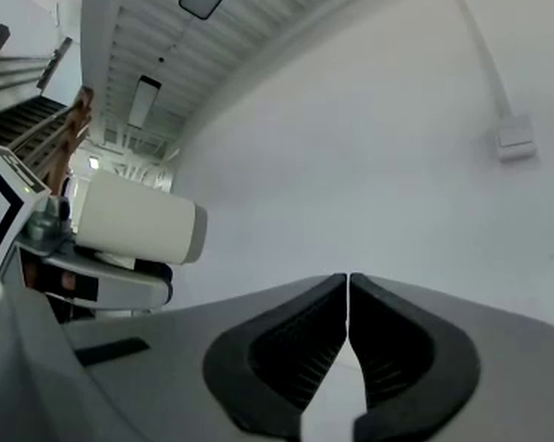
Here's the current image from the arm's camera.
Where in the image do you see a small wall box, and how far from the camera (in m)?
(519, 145), 0.235 m
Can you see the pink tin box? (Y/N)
N.
